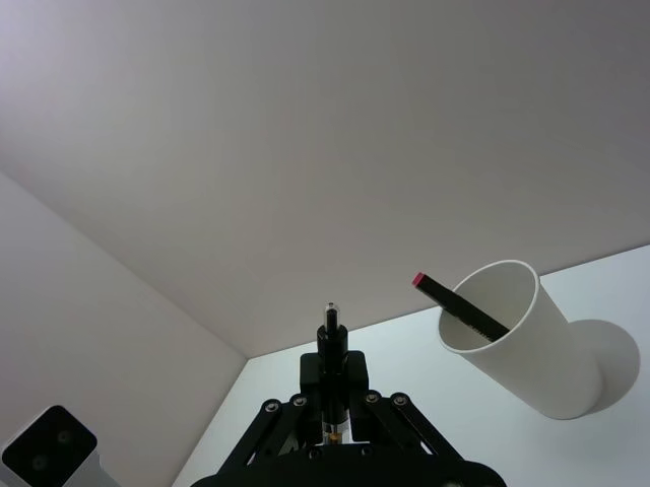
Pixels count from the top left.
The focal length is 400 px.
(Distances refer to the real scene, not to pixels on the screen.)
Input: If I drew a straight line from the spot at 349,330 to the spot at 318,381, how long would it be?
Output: Around 0.555 m.
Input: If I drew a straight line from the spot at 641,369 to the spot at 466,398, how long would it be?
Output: Around 0.158 m.
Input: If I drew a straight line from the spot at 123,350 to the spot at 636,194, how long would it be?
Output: Around 0.819 m.
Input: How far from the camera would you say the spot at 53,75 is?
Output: Around 0.515 m.
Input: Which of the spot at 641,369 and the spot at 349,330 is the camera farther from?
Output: The spot at 349,330.
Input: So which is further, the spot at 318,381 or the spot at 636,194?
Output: The spot at 636,194.
